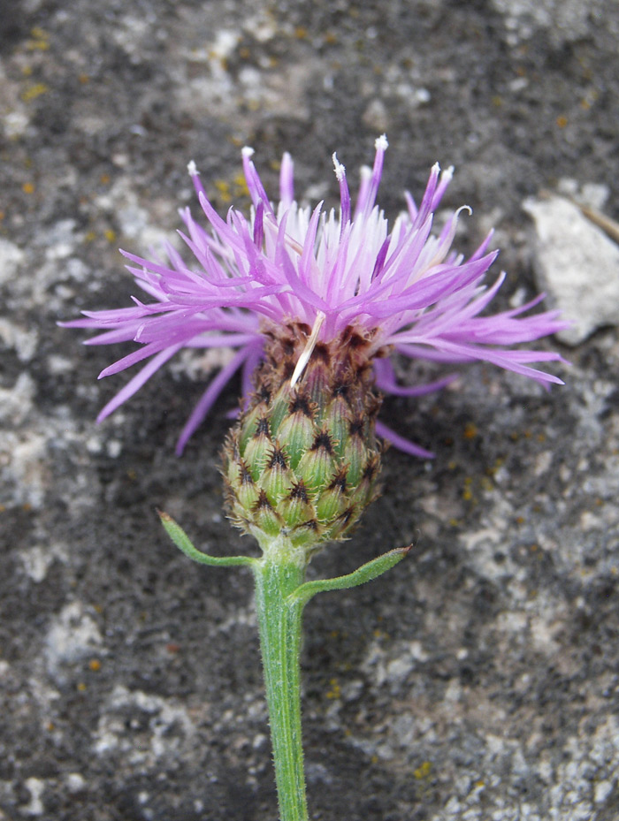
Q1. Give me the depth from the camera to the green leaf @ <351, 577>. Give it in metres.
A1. The camera is 0.059 m from the green leaf @ <351, 577>.

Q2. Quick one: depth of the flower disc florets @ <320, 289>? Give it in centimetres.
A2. 6.1 cm, roughly.

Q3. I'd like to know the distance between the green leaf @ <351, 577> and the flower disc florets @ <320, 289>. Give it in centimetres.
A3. They're about 1.8 cm apart.

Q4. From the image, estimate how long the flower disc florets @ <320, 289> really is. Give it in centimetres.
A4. I make the flower disc florets @ <320, 289> about 3.0 cm.

